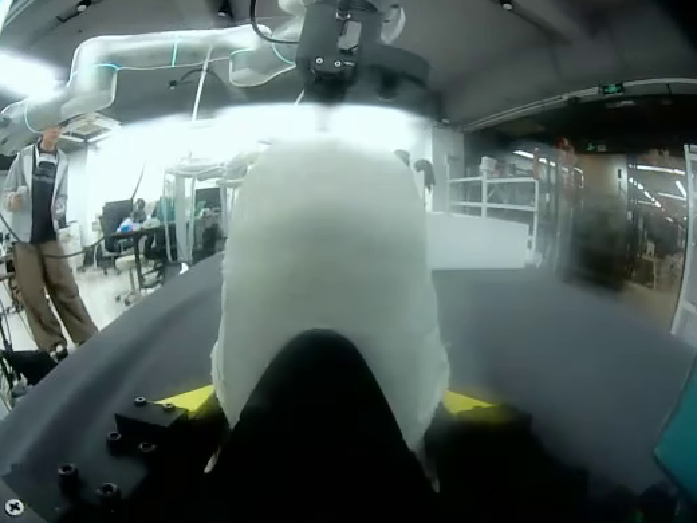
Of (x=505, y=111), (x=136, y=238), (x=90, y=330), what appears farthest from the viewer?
(x=505, y=111)

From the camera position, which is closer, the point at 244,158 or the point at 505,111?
the point at 244,158

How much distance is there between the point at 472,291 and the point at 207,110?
15.733ft

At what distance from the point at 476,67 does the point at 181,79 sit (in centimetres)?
463.7

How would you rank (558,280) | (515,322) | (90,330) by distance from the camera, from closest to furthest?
(515,322) < (558,280) < (90,330)

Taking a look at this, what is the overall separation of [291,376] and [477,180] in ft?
15.968

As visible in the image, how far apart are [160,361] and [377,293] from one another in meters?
0.175

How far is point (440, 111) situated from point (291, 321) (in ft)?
19.585

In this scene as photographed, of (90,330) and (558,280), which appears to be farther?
(90,330)

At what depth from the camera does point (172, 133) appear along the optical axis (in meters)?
3.718

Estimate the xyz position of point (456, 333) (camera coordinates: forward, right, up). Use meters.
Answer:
(0.232, 0.096, -0.061)

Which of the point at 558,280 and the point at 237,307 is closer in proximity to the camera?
the point at 237,307

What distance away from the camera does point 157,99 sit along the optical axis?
3.475 meters

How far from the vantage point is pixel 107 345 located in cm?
16.5

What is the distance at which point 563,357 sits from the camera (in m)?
0.178

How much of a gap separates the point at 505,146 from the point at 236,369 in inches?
222.92

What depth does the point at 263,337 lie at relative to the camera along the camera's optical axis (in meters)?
0.072

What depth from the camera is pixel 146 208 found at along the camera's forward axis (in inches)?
129.11

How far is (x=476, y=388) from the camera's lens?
0.495 feet

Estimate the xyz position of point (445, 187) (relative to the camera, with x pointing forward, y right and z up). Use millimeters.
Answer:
(5081, 1863, 1439)

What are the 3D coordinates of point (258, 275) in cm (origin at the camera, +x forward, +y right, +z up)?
(7.3, -2.4, -0.4)

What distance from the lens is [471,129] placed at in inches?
186.12

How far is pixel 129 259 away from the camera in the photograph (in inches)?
88.06
